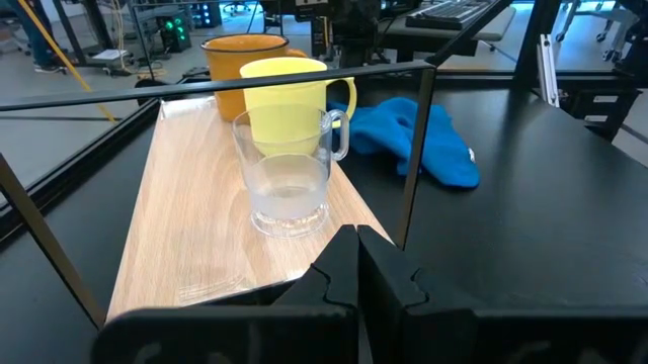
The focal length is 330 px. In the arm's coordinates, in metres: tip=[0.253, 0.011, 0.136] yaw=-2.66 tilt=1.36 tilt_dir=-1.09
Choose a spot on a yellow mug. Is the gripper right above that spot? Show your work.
Yellow mug: at (273, 126)
Spot straight below the gripper: below the image
Offset right in the image ≈ -0.054 m
Offset up in the image ≈ 0.171 m
Image right, in the arm's axes = (cos(yaw), sin(yaw)) = (cos(-2.66), sin(-2.66)) = (-0.886, -0.463)
Image up, in the arm's axes = (-sin(yaw), cos(yaw)) = (0.463, -0.886)
Move = offset right × image right + offset up × image up = -0.054 × (-0.886, -0.463) + 0.171 × (0.463, -0.886) = (0.127, -0.127) m
Target = tip + move = (0.253, 0.011) + (0.127, -0.127) = (0.380, -0.116) m
Length of the move = √(0.127² + (-0.127)²) = 0.180 m
Lined up (within 0.02 m)? 0.180 ≥ 0.02, so no
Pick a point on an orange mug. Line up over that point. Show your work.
Orange mug: at (235, 54)
Spot straight below the gripper: below the image
Offset right in the image ≈ -0.118 m
Offset up in the image ≈ 0.328 m
Image right, in the arm's axes = (cos(yaw), sin(yaw)) = (cos(-2.66), sin(-2.66)) = (-0.886, -0.463)
Image up, in the arm's axes = (-sin(yaw), cos(yaw)) = (0.463, -0.886)
Move = offset right × image right + offset up × image up = -0.118 × (-0.886, -0.463) + 0.328 × (0.463, -0.886) = (0.256, -0.236) m
Target = tip + move = (0.253, 0.011) + (0.256, -0.236) = (0.509, -0.225) m
Length of the move = √(0.256² + (-0.236)²) = 0.348 m
Lined up already (within 0.02 m)? 0.348 ≥ 0.02, so no
